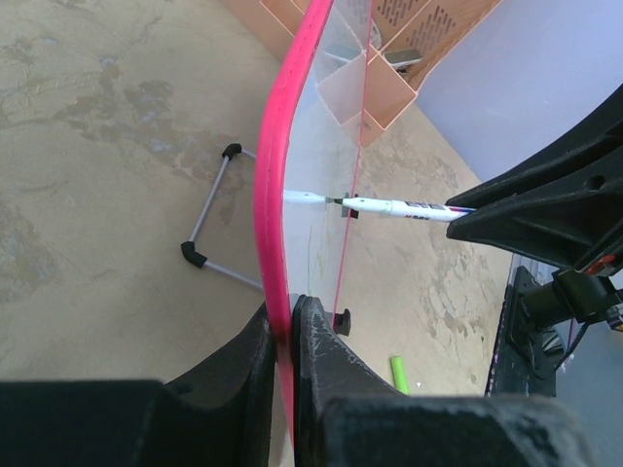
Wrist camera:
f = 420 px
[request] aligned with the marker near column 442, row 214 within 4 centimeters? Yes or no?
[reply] No
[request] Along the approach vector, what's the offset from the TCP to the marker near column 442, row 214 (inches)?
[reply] Around 3.7 inches
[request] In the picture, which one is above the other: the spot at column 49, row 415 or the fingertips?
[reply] The fingertips
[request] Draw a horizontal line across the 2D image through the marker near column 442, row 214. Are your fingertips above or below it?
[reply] Below
